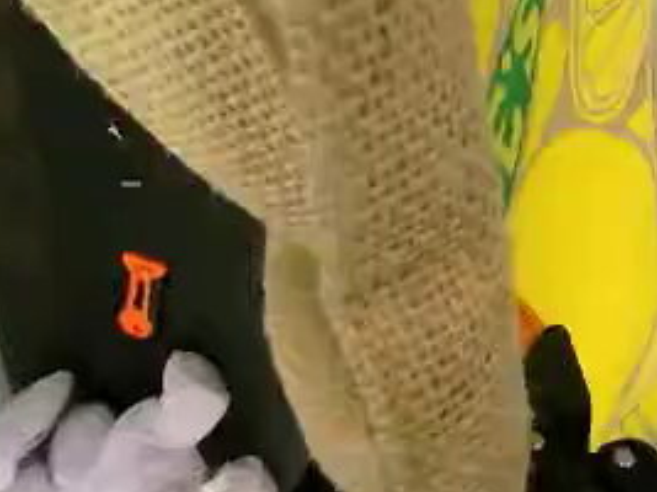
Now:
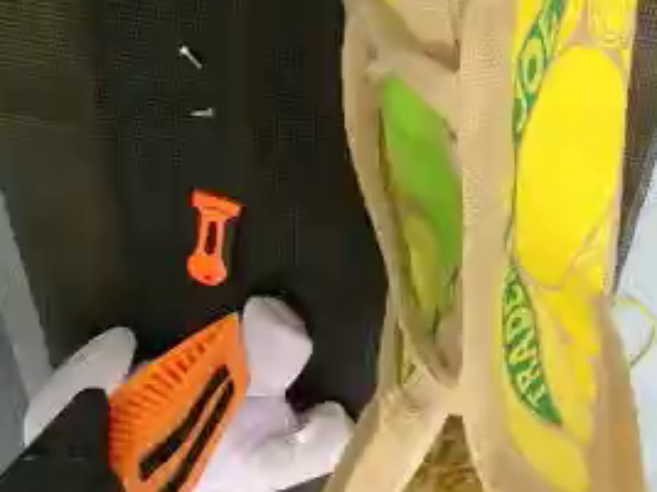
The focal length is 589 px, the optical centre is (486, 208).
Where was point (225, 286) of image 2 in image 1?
[152, 340]
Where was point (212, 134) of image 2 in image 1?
[140, 202]
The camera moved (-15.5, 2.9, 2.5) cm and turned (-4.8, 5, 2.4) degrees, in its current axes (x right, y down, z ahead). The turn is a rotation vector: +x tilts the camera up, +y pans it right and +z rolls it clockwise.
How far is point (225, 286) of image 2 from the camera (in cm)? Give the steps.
Match in image 1: (152, 340)
Lens distortion: small
Corrected for the turn = (152, 340) rotated by (4.8, -5, -2.4) degrees = (92, 310)
Shift in x = 92 - 225 = -133 px
Pixels from centre = 92 - 486 = -394 px
Depth = (focal length · move right - pixels from centre · move ahead) / shift = (589 · (-15.5) - (-394) · 2.5) / (-133) = (-9129.5 - (-985)) / (-133) = -8144.5 / (-133) = 61.2 cm
